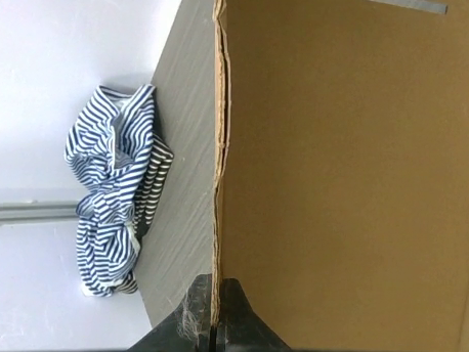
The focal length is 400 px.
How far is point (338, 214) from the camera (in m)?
0.176
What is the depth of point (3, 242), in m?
0.729
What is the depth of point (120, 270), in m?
0.688
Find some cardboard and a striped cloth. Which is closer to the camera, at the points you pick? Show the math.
Cardboard: at (378, 198), depth ≈ 18.1 cm
Striped cloth: at (117, 157), depth ≈ 58.2 cm
Compare the depths: 18.1 < 58.2
Closer: cardboard
